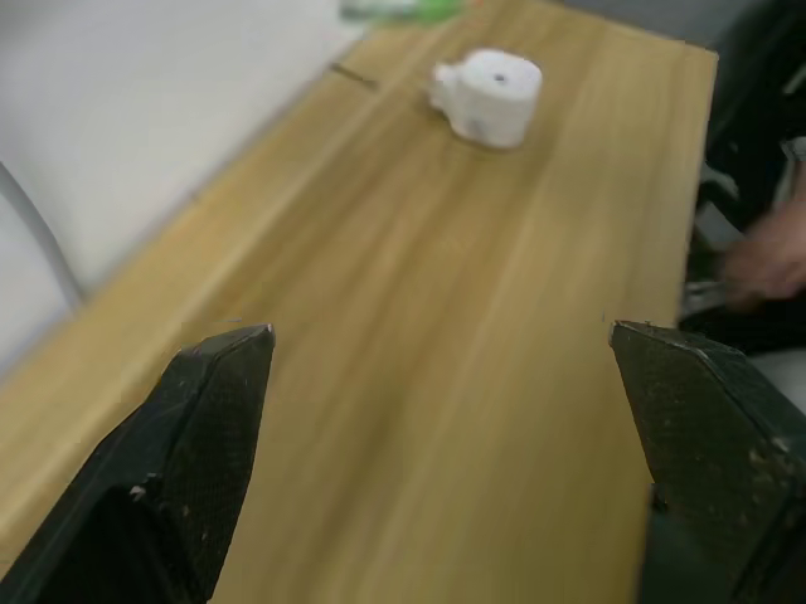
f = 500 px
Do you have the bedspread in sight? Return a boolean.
false
